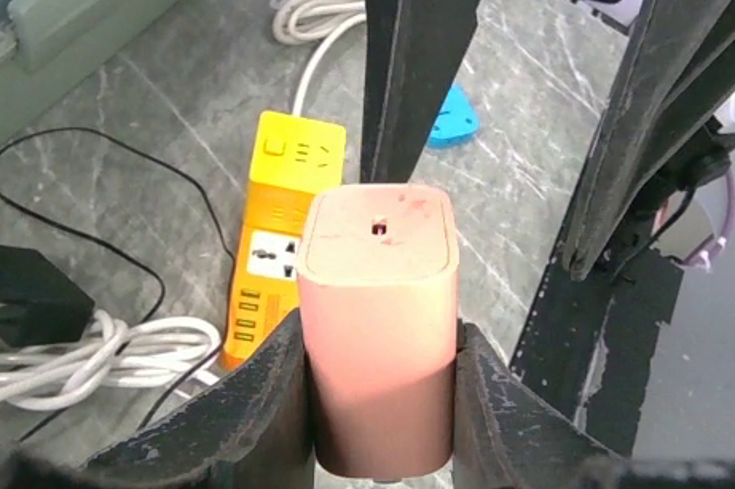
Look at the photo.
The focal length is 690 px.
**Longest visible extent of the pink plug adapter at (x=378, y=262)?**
My estimate is 2 in.

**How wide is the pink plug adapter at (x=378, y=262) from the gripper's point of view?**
About 1 in across.

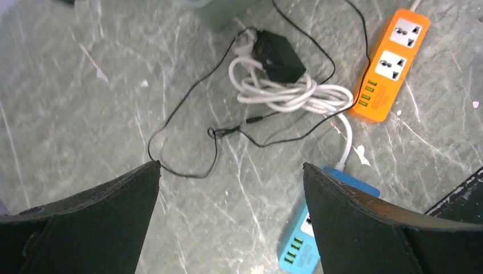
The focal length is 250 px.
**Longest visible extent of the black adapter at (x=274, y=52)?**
My estimate is 4 in.

